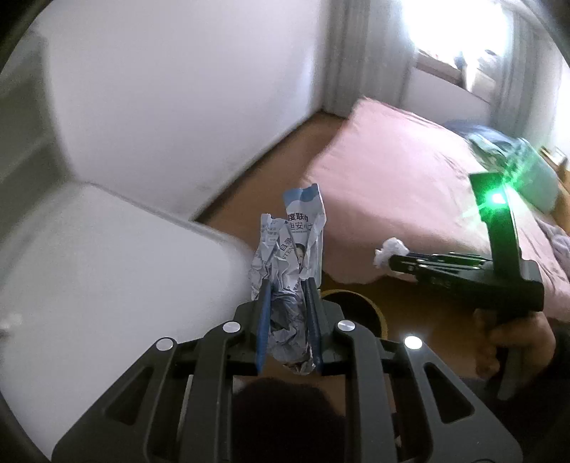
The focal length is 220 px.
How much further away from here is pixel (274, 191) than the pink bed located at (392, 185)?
63.0 centimeters
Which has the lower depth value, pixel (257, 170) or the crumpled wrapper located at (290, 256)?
the crumpled wrapper located at (290, 256)
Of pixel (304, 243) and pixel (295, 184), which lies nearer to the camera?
pixel (304, 243)
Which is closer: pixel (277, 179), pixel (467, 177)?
pixel (467, 177)
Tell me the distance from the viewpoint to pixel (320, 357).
6.5 centimeters
